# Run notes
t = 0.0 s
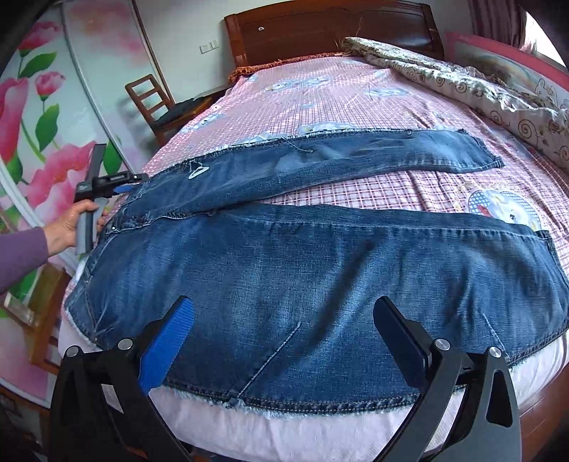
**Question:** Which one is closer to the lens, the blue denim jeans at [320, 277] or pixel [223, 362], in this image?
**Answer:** Pretty sure it's pixel [223, 362].

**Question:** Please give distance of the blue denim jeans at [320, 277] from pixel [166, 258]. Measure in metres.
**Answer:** Approximately 0.187 m.

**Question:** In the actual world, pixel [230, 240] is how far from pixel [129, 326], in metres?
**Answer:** I get 0.170 m.

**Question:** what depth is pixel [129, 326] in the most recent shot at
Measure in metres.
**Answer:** Maybe 0.201 m.

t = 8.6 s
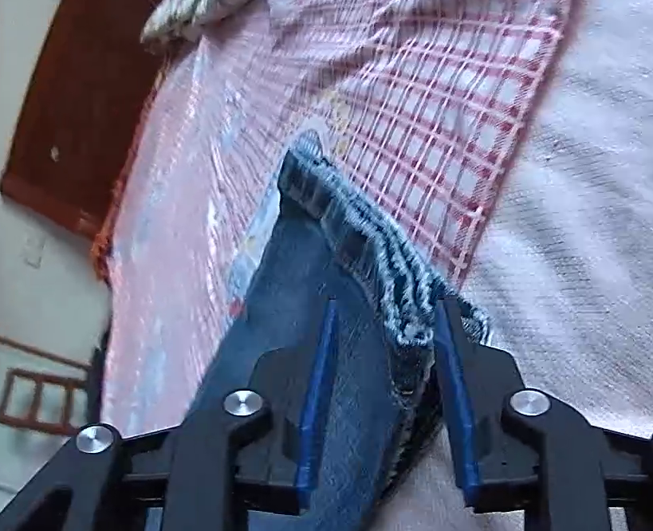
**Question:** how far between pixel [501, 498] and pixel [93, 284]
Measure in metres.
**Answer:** 2.413 m or so.

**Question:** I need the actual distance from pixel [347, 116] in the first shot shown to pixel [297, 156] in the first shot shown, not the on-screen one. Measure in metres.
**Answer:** I'd say 0.230 m.

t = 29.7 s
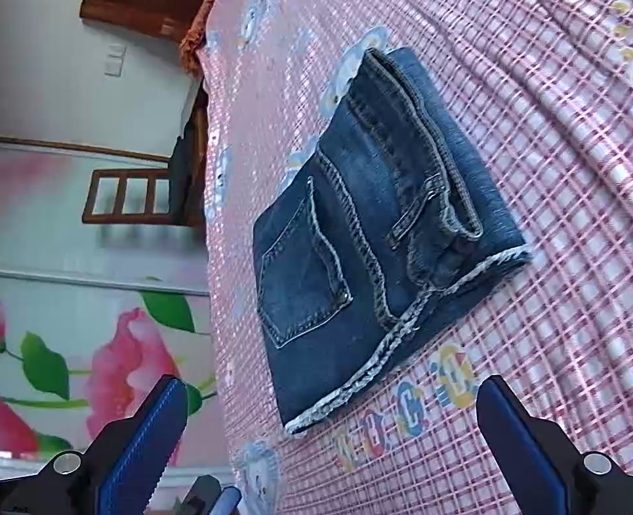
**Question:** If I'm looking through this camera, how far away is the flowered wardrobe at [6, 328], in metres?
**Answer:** About 1.259 m from the camera.

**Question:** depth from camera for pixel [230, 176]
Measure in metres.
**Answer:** That's 0.772 m.

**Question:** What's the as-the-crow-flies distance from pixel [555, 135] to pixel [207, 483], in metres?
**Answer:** About 0.300 m, straight-line.

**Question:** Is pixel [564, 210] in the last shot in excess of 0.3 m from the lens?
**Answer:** no

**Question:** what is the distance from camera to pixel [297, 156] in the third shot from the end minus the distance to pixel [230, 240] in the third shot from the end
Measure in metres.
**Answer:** Pixel [297, 156] in the third shot from the end sits 0.080 m further back.

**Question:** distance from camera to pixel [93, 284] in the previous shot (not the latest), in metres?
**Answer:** That's 2.190 m.

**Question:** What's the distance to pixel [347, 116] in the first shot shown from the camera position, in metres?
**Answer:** Roughly 0.439 m from the viewpoint.

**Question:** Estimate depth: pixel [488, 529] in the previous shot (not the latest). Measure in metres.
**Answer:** Roughly 0.120 m.

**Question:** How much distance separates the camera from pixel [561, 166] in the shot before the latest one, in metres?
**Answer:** Roughly 0.122 m from the viewpoint.

